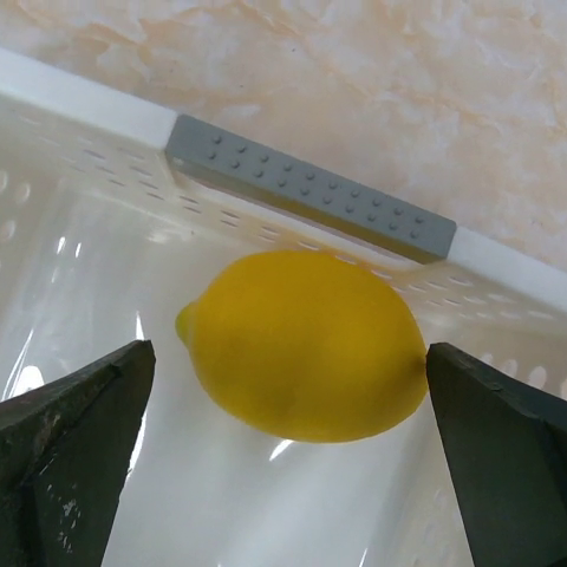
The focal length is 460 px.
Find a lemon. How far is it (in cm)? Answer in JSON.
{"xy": [306, 347], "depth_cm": 13.3}
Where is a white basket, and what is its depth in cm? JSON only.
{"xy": [67, 245], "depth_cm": 19.0}
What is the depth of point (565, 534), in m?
0.07
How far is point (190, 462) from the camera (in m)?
0.20
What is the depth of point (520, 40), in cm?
22.0
